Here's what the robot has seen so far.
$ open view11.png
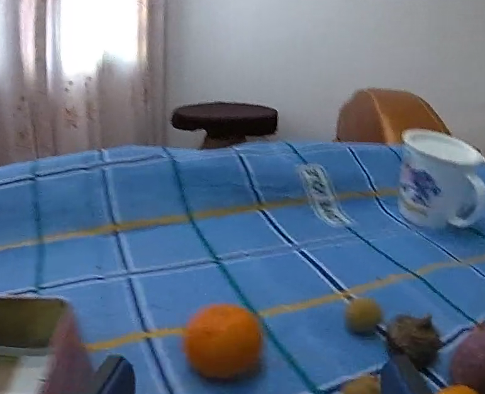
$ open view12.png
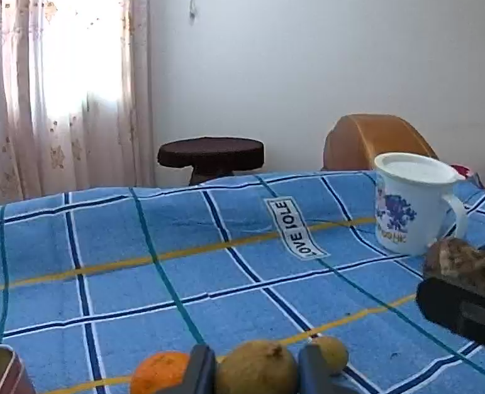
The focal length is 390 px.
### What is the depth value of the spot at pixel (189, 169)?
253.7cm

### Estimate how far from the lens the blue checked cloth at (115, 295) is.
31.5cm

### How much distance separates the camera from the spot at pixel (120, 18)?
203.3cm

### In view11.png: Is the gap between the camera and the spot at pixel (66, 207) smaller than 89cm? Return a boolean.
true

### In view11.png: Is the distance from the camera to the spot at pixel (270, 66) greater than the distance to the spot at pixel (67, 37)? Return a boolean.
true

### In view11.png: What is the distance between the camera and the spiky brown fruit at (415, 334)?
21.5cm

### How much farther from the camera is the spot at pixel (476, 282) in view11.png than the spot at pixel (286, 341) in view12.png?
5.0cm

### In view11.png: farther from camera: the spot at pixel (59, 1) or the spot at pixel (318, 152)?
the spot at pixel (59, 1)

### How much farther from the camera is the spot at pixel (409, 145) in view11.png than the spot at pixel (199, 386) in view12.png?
31.0cm

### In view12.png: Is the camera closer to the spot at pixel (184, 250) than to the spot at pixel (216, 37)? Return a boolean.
true

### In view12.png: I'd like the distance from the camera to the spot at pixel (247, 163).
212.1cm

